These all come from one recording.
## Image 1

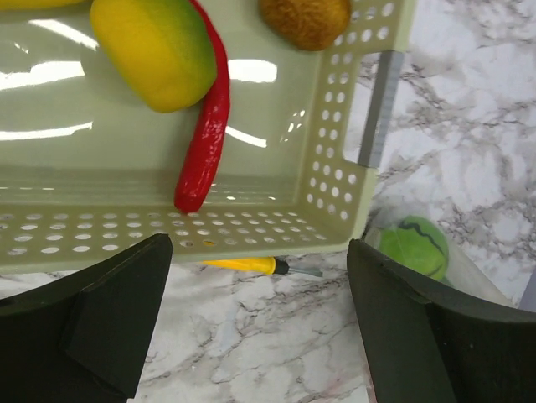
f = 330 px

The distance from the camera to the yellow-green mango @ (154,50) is 16.8 cm.
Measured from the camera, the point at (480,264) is 51.0 cm away.
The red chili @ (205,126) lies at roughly 23.3 cm from the camera.
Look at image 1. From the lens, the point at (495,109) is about 41.1 cm away.
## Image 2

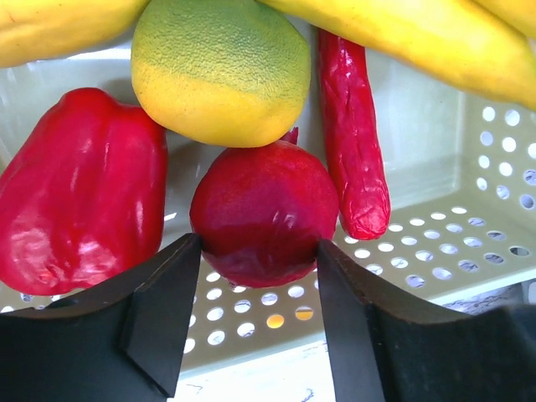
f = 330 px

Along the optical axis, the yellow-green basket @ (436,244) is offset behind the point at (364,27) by 7.1 cm.
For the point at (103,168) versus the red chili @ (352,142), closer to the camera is the point at (103,168).
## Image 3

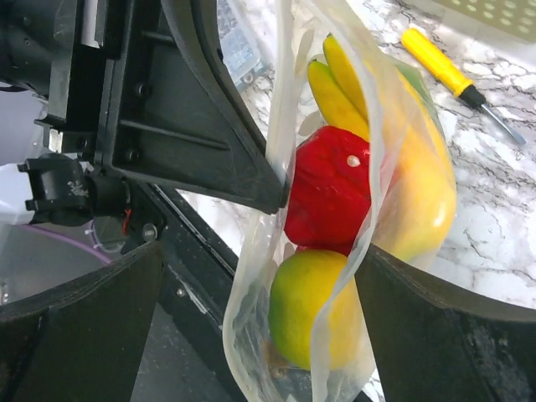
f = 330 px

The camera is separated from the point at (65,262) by 59.8 cm.
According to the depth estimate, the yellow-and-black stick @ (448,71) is 29.2 cm from the camera.
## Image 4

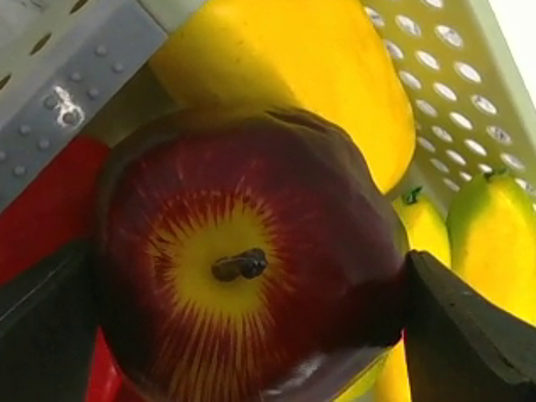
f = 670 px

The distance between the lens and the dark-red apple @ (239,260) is 11.7 cm.
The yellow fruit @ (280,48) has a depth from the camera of 16.7 cm.
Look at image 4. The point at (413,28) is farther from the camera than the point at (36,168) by 6.6 cm.
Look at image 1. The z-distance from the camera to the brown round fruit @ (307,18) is 22.5 cm.
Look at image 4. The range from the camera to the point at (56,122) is 11.8 cm.
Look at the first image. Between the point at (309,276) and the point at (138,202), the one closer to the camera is the point at (138,202).
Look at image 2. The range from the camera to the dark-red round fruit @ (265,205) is 12.5 cm.
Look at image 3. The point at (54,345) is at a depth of 7.2 cm.
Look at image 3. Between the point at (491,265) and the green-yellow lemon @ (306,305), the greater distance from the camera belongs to the point at (491,265).
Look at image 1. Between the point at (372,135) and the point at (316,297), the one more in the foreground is the point at (372,135).
